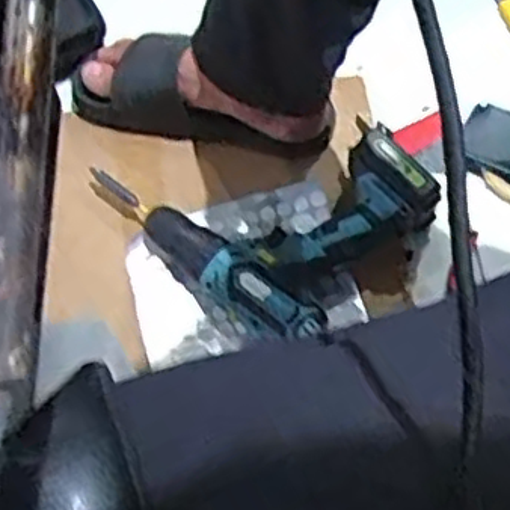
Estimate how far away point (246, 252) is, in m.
0.786
